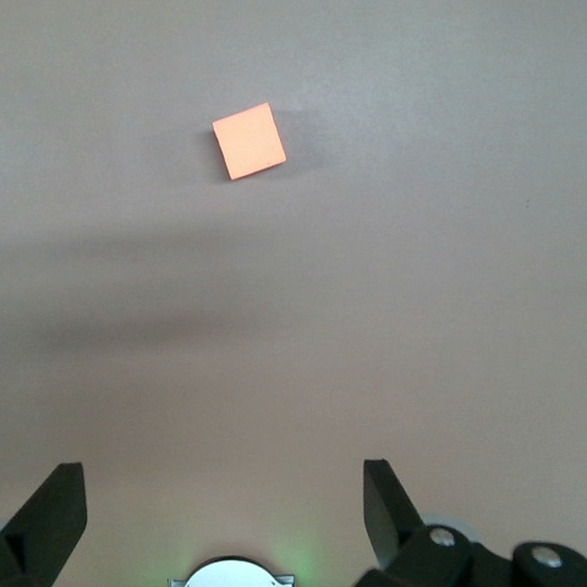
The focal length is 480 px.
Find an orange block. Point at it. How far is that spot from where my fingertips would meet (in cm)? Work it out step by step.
Where the fingertips would meet: pixel (225, 467), depth: about 16.4 cm
Orange block: pixel (248, 140), depth: about 47.0 cm
Ahead = object depth - fingertip depth = 47.0 - 16.4 = 30.6 cm
Right of the fingertips: about 0.3 cm
Down from the fingertips: about -21.4 cm
Distance = sqrt(ahead^2 + right^2 + down^2) = sqrt(30.6^2 + 0.3^2 + (-21.4)^2) = 37.3 cm
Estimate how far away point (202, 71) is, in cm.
51.0
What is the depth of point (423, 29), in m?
0.499
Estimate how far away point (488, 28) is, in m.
0.499
